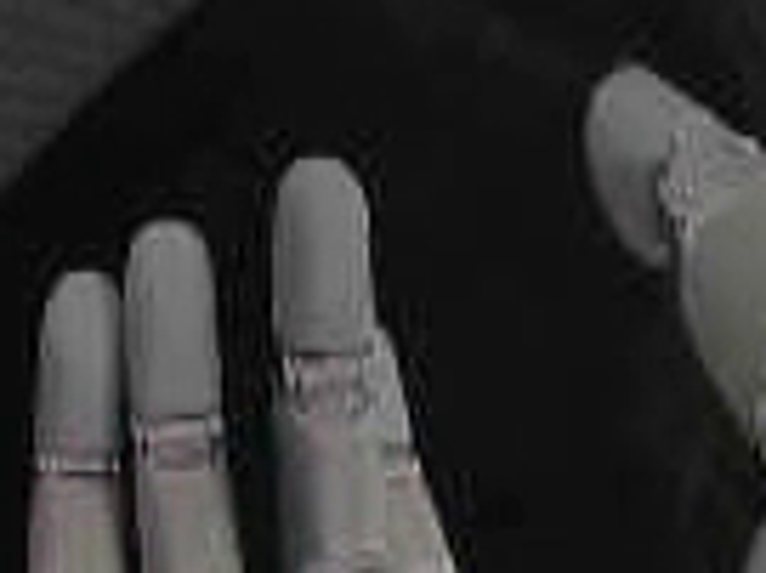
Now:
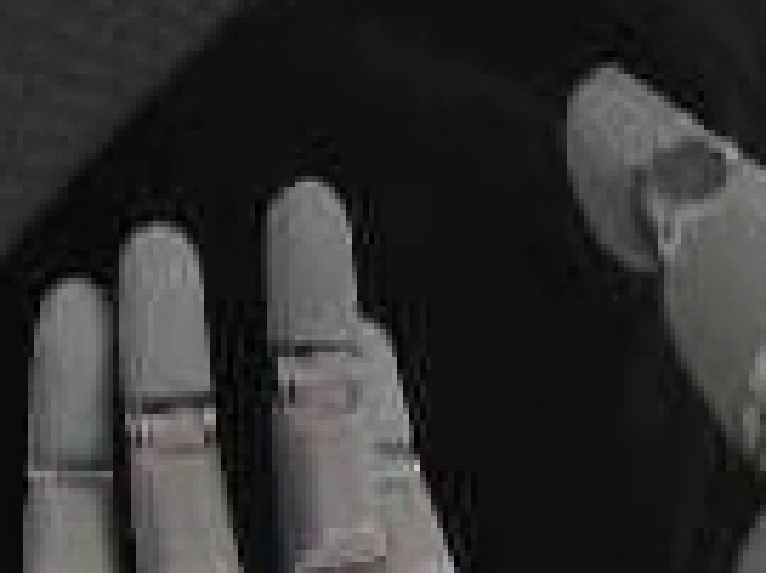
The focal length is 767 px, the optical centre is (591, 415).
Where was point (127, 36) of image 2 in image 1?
out of view
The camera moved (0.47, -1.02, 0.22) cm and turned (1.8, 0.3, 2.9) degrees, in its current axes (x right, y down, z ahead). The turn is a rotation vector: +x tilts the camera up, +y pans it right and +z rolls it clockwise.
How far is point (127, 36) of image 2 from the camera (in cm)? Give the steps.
Match in image 1: out of view, so can't triangulate
Estimated depth ≈ 22.7 cm
